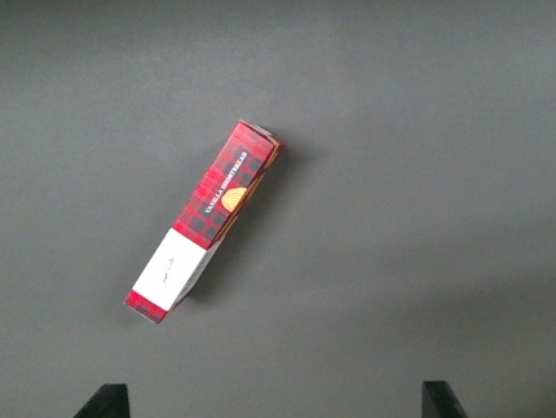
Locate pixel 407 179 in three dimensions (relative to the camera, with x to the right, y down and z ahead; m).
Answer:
(0.144, -0.033, 0.548)

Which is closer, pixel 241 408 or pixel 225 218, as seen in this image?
pixel 225 218

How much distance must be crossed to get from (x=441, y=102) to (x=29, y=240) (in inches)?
19.28

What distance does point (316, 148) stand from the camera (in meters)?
0.552

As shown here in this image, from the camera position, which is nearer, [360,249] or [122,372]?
[360,249]

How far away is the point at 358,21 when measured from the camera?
0.533 m

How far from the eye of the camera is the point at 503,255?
0.549 meters

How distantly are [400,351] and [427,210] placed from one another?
16.9 cm

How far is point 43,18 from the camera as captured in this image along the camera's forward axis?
0.558 metres

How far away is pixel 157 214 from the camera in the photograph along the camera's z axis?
57.6 centimetres

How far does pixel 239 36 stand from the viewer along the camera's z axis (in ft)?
1.783

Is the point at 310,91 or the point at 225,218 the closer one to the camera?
the point at 225,218

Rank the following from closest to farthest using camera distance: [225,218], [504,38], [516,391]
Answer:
[225,218] < [504,38] < [516,391]

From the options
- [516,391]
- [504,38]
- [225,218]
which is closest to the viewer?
[225,218]

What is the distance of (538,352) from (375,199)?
0.263 meters

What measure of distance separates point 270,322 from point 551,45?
1.418 ft

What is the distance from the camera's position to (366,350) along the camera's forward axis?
0.579m

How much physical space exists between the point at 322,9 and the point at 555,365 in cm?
48.1

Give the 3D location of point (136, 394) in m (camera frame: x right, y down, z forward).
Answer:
(-0.172, 0.226, 0.615)

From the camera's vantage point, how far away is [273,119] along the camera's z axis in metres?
0.552

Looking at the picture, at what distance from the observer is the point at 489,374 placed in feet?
1.867

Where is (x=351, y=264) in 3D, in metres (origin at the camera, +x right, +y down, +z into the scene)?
(0.084, 0.063, 0.565)

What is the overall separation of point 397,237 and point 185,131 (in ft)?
0.864
